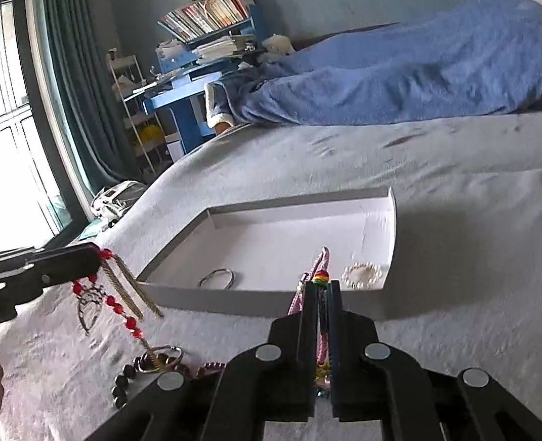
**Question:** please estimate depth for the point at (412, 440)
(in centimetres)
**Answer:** Its depth is about 5 cm.

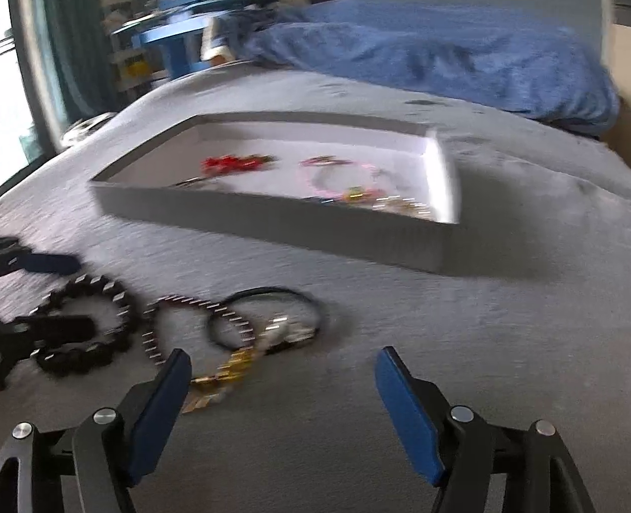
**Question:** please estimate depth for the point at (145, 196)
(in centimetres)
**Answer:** Its depth is about 21 cm.

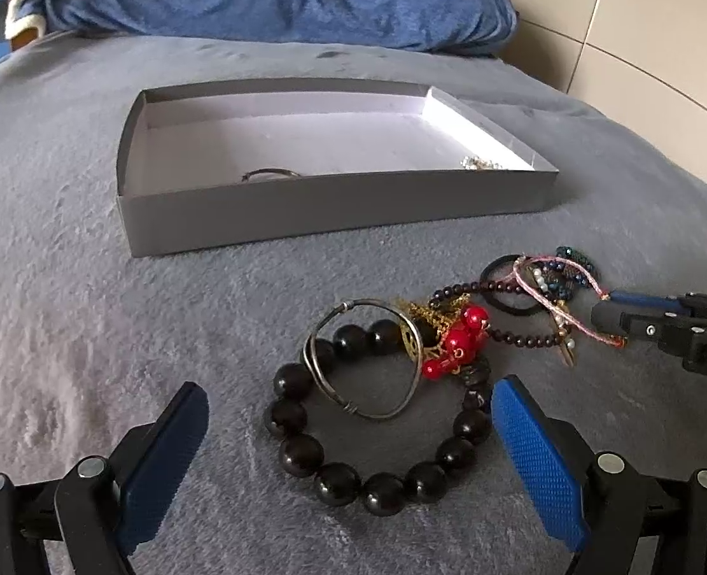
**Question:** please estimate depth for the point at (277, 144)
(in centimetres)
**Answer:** Its depth is about 29 cm.

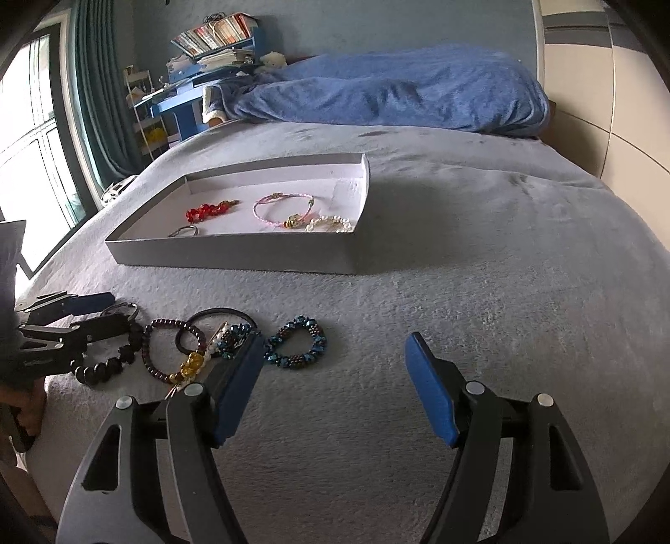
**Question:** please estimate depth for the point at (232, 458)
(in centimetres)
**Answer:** Its depth is about 10 cm.

